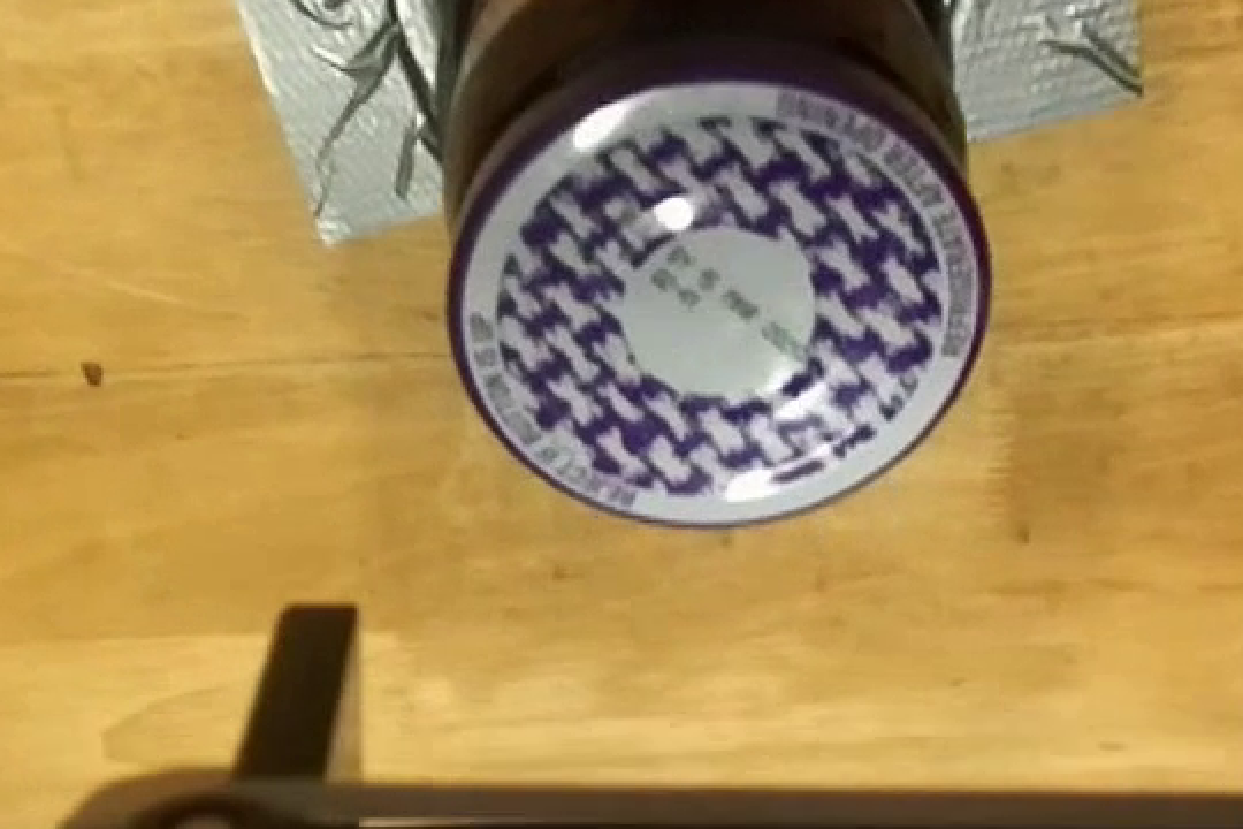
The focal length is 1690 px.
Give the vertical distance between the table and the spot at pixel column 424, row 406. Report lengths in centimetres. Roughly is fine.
~0cm

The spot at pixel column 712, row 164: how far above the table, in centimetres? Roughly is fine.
~14cm

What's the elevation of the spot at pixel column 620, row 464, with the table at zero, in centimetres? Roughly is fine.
~14cm

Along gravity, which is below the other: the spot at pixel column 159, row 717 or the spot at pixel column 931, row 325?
the spot at pixel column 159, row 717

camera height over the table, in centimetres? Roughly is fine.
~31cm

